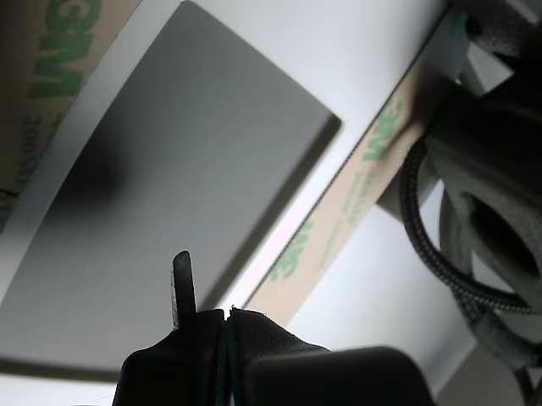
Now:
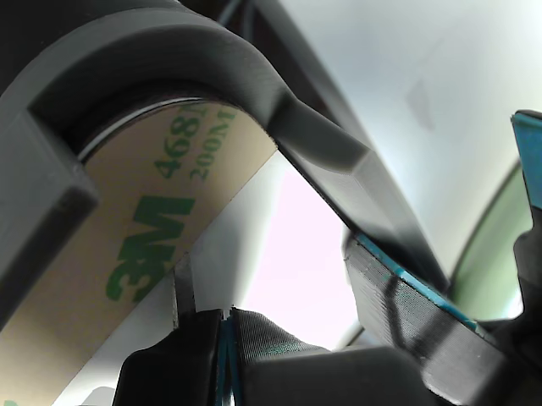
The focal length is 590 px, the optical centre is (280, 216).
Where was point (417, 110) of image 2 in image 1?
out of view
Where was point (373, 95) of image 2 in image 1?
out of view
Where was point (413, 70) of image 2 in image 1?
out of view
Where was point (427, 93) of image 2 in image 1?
out of view
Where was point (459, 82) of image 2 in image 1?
out of view
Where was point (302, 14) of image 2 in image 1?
out of view
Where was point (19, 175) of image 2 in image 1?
out of view
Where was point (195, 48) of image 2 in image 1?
out of view
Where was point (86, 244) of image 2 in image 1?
out of view
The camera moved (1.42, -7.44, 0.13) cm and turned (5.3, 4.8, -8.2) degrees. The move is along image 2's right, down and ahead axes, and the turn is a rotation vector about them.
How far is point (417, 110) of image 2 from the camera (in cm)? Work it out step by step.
Same point in image 1: out of view, so can't triangulate
Depth by eye ≈ 33.3 cm
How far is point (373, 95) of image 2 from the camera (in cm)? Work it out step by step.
Same point in image 1: out of view, so can't triangulate
Depth by eye ≈ 29.7 cm
